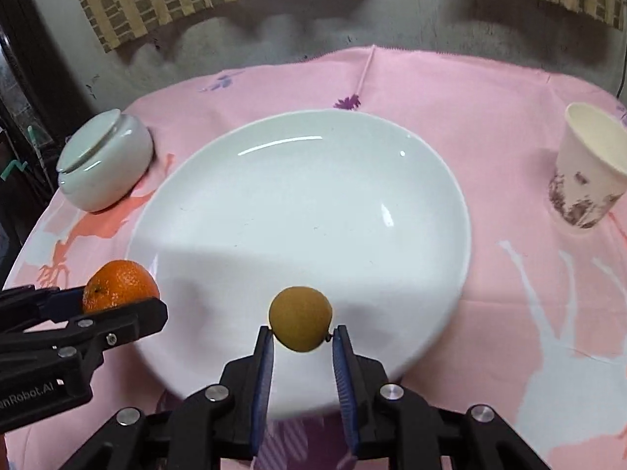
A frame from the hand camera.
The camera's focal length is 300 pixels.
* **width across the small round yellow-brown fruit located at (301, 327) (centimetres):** 2.5
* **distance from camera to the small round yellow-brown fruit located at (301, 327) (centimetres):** 11.1
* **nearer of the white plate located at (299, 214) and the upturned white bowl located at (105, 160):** white plate
